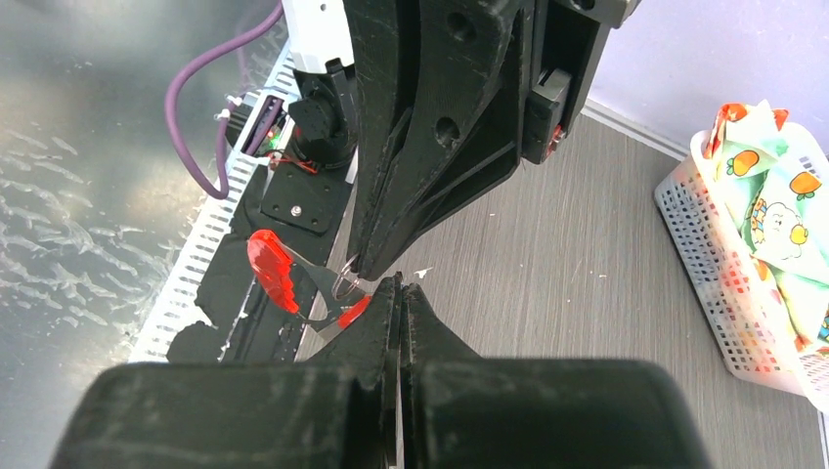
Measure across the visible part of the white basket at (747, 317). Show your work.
Physical span ≈ 29.0 cm
Edges: (675, 169), (793, 392)
Span in the image = sqrt((793 - 675)^2 + (392 - 169)^2) = 252 px
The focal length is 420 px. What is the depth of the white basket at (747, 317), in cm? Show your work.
Depth = focal length * physical span / span in the image = 420 * 29.0 / 252 = 48.3 cm
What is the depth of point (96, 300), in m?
0.351
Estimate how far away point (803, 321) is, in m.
0.564
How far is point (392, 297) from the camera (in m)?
0.124
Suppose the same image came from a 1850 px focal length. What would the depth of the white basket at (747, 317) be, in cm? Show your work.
Depth = focal length * physical span / span in the image = 1850 * 29.0 / 252 = 212.9 cm
